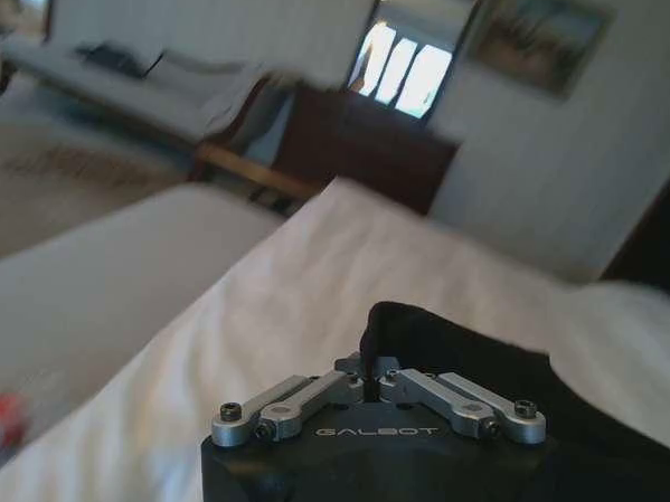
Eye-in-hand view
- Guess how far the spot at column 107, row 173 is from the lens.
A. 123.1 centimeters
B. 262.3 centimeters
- B.
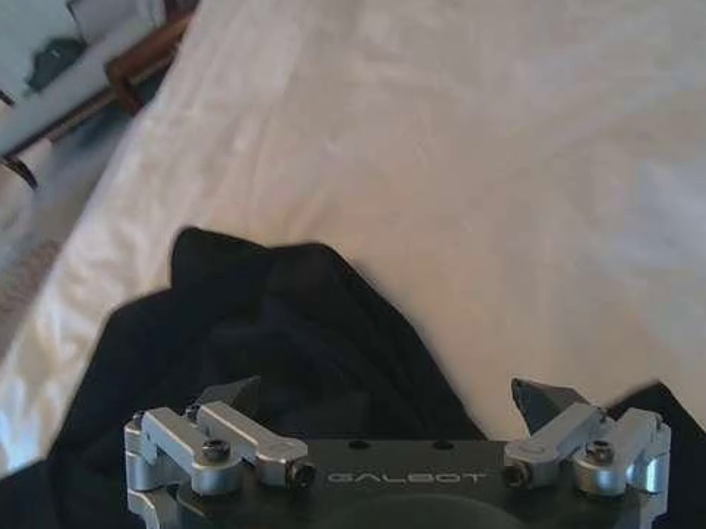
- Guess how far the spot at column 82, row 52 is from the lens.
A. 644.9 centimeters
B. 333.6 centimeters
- B.
